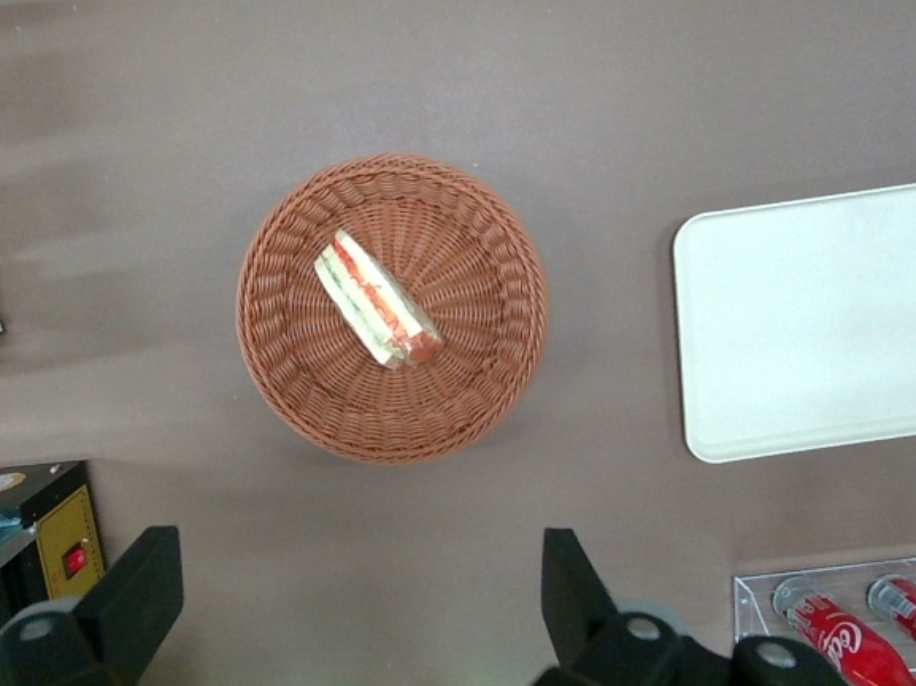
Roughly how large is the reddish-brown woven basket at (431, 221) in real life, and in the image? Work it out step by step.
Actual size ~ 29.1 cm
Edge pixels: (283, 418), (501, 200)
Size in the image = sqrt((501 - 283)**2 + (418 - 200)**2) = 308 px
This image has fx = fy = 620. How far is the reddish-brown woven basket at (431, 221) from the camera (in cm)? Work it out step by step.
Depth = focal length * actual size / size in the image = 620 * 29.1 / 308 = 58.6 cm
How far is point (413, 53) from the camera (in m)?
0.593
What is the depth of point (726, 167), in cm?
61.4
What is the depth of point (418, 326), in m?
0.514
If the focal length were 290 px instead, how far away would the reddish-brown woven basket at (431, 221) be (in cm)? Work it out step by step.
Depth = focal length * actual size / size in the image = 290 * 29.1 / 308 = 27.4 cm
